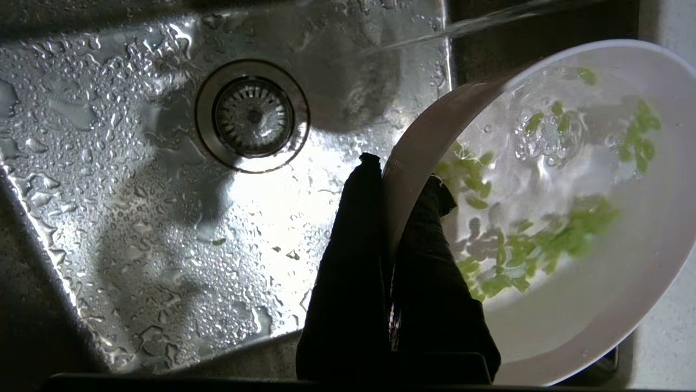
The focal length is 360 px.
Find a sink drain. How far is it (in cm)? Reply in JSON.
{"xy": [252, 116], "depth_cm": 37.0}
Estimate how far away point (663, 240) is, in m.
0.16
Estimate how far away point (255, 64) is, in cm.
35.3
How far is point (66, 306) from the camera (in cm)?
36.9
